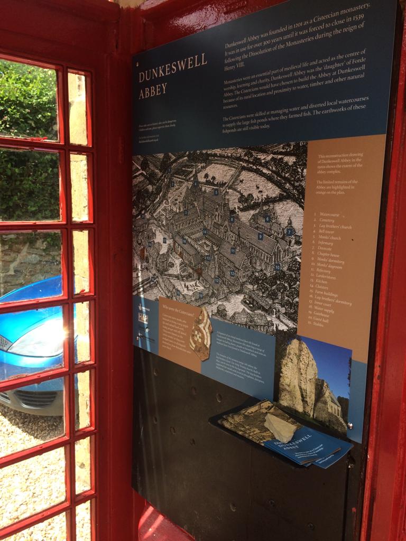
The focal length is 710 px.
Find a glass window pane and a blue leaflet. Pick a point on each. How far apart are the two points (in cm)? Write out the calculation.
Glass window pane: at (77, 109), depth ≈ 182.2 cm
Blue leaflet: at (310, 447), depth ≈ 146.7 cm
Difference in the image plane ≈ 94.5 cm
Depth difference = 182.2 − 146.7 = 35.5 cm
Total distance = √(difference in the image plane² + depth difference²) = √(94.5² + 35.5²) = 100.9 cm
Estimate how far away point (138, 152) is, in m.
1.900
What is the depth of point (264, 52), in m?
1.555
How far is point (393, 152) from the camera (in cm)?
139.0
